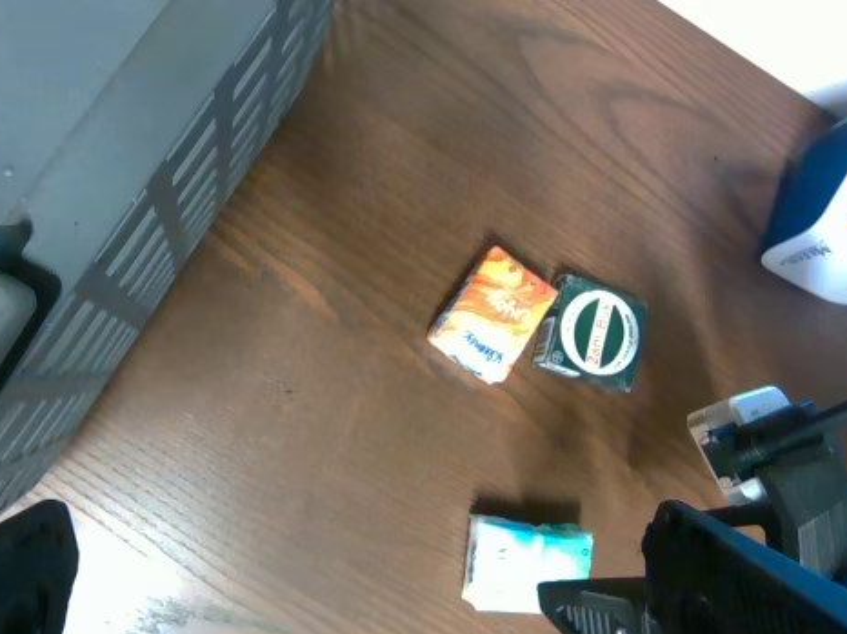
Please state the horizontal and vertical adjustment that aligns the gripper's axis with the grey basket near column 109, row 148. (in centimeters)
left by 7.3, then up by 4.3
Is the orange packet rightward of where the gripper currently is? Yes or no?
yes
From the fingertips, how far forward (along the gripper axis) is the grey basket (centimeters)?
11.0
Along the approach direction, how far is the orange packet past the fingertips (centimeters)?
26.2
